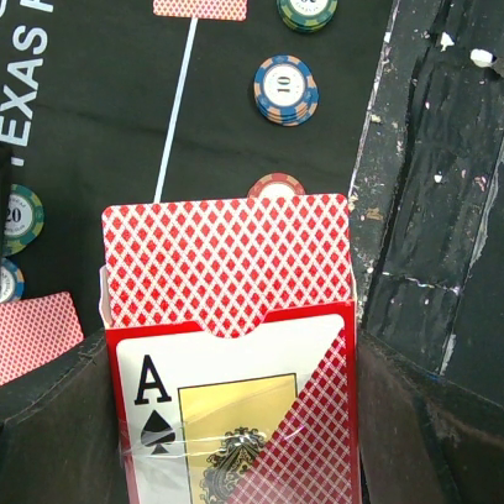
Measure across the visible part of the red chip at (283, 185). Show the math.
Real size ≈ 3.3 cm
Edges: (253, 185), (302, 185)
Size in the image = 302 - 253 = 49 px
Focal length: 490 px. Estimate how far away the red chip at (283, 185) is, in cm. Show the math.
Depth = focal length × real size / size in the image = 490 × 3.3 / 49 = 33.0 cm
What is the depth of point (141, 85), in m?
0.330
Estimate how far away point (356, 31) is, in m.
0.336
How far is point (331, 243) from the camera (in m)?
0.129
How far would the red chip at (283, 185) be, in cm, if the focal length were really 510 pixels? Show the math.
Depth = focal length × real size / size in the image = 510 × 3.3 / 49 = 34.3 cm
